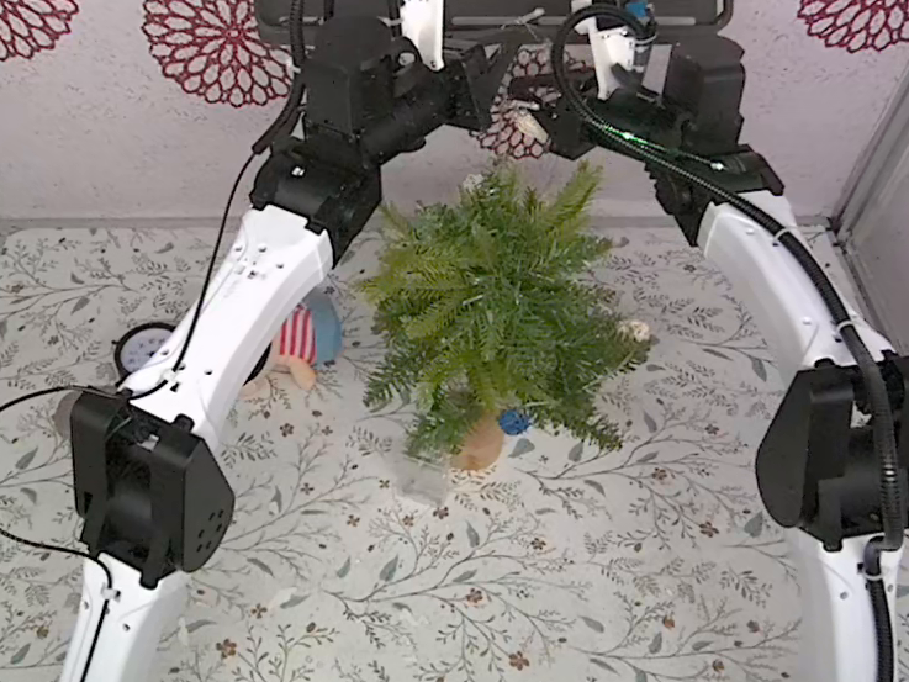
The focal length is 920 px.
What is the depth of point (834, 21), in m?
1.06
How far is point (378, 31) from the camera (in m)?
0.66
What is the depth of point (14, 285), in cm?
118.0
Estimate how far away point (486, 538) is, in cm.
95.5
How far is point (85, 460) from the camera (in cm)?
59.8
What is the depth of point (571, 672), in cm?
86.7
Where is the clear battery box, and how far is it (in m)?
(410, 477), 0.962 m
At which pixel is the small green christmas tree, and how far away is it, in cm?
(492, 305), 76.4 cm
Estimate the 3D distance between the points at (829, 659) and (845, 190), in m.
0.79
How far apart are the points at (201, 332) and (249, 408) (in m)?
0.45
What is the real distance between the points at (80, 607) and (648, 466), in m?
0.63
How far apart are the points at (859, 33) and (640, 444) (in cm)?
54.5
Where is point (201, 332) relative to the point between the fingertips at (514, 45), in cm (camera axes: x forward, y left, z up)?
-19.2, 23.8, -24.7
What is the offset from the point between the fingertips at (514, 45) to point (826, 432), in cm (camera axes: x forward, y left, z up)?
-20.2, -17.4, -31.3
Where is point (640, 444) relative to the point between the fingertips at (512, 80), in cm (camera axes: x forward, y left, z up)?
12.1, -16.2, -37.7
